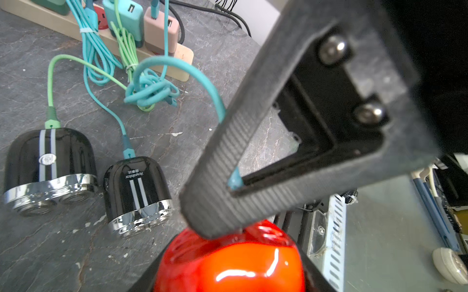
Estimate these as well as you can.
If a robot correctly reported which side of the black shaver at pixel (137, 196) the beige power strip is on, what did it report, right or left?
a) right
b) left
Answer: b) left
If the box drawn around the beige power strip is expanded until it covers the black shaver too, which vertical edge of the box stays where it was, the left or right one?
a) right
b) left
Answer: b) left
